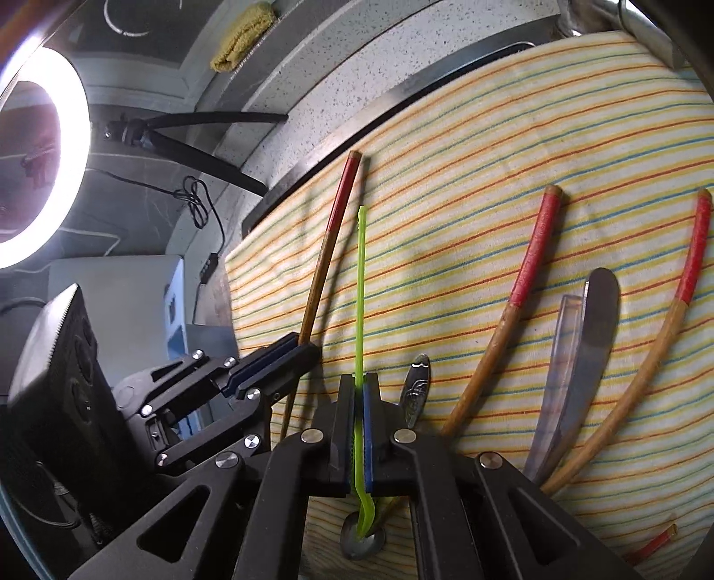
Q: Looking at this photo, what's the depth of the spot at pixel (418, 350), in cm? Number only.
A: 12.2
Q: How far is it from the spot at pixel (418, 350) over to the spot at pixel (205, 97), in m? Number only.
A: 0.421
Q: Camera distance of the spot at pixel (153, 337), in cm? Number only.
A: 46.1
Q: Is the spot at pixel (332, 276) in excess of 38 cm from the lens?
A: No.
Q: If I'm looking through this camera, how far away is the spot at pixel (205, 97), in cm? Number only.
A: 25.5
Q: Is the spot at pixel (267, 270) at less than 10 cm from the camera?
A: No.
